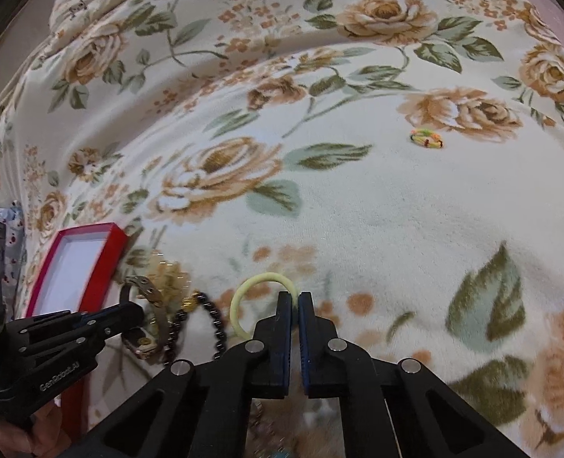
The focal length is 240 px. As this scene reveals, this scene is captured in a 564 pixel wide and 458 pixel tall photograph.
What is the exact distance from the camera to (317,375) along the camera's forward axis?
66 millimetres

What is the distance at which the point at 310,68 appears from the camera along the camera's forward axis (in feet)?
1.00

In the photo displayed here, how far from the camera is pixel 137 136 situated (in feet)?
1.29

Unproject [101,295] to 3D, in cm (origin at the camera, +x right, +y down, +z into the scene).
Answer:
(-19.4, 6.9, 19.6)

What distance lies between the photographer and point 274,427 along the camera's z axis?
9.1 cm

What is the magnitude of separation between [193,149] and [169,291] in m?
0.19

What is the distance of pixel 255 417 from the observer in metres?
0.10

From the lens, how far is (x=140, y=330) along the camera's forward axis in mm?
151

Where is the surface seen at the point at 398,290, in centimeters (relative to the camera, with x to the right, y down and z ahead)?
(6.2, 3.3, 11.4)

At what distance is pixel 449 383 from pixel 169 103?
52.0 centimetres

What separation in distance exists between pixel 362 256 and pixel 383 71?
11.18 inches

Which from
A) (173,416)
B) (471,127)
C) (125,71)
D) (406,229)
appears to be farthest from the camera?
(125,71)

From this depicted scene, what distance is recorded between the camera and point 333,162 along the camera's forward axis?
18.5 centimetres

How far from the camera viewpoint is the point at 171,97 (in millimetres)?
367

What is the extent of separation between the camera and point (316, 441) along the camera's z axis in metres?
0.08

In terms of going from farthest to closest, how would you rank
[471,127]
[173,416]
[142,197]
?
[142,197]
[471,127]
[173,416]

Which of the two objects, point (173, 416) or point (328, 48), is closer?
point (173, 416)

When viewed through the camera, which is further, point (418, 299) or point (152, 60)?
point (152, 60)

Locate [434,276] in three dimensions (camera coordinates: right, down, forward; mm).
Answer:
(82, 25, 109)

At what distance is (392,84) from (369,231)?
22.4 cm

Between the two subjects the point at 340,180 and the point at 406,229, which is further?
the point at 340,180

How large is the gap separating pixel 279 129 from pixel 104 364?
11.58 inches

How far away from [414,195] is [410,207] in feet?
0.04
